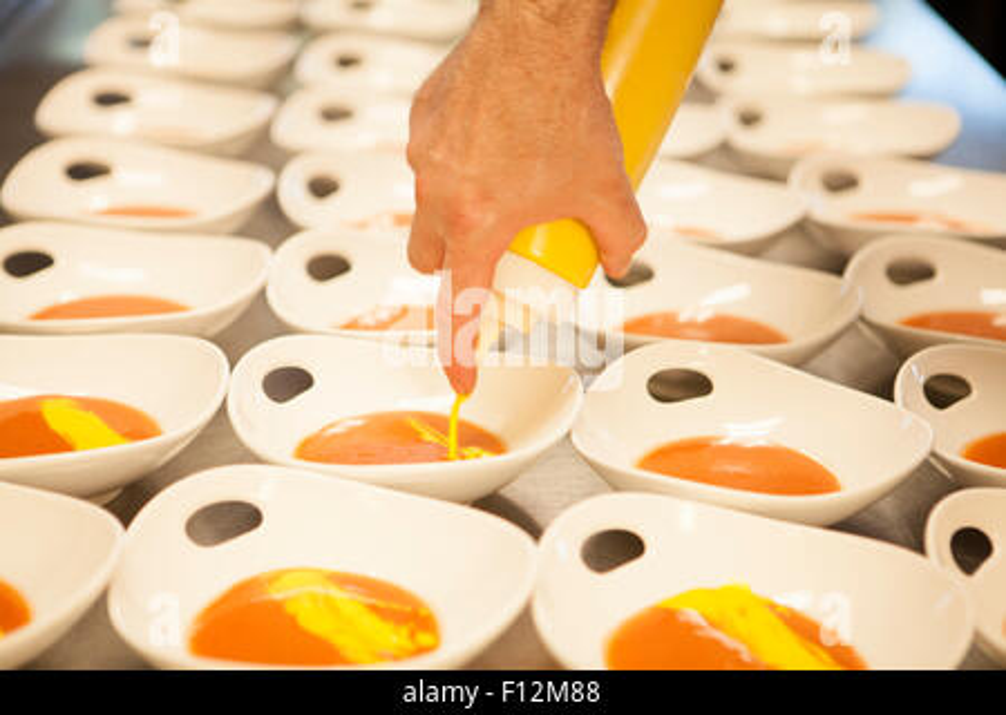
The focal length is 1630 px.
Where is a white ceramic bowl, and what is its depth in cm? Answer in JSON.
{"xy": [318, 537], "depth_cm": 79.1}
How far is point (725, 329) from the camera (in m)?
1.022
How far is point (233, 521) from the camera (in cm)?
82.0
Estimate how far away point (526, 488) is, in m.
0.864
